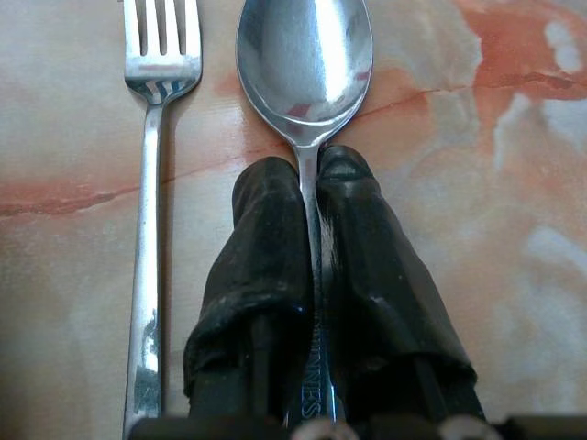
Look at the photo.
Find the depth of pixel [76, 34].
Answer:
11.1 cm
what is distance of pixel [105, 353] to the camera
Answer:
8.3 cm
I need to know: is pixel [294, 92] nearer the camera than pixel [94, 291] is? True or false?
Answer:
false
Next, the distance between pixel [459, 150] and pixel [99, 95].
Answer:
10.9 cm
